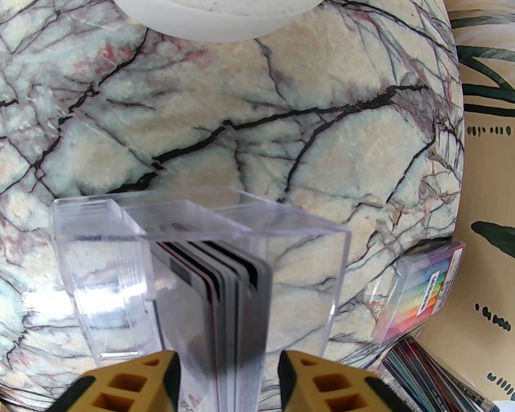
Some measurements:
The multicoloured marker pack seen at (424, 277): how far in front of the fingers, along the direction the hand points in inches? 3.5
My fingers vs the multicoloured marker pack seen at (424, 277): how far apart, left to right in inches? 7.1 to the right
